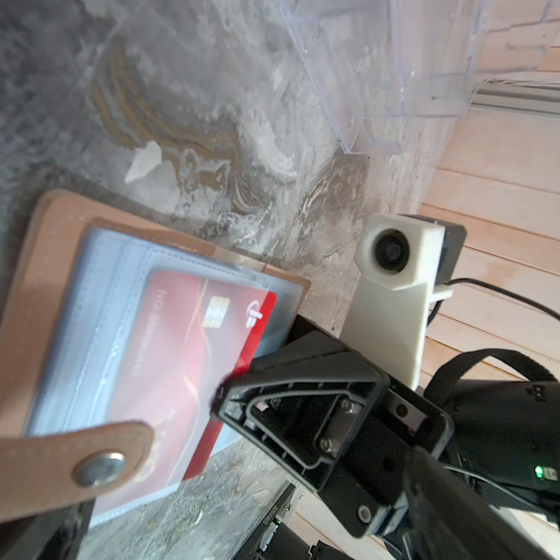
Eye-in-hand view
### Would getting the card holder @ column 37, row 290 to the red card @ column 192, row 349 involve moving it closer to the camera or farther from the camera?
farther

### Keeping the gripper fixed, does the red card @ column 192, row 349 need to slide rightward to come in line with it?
yes

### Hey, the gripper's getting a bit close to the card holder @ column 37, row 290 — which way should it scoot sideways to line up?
left

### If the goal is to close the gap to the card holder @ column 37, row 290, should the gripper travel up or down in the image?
up

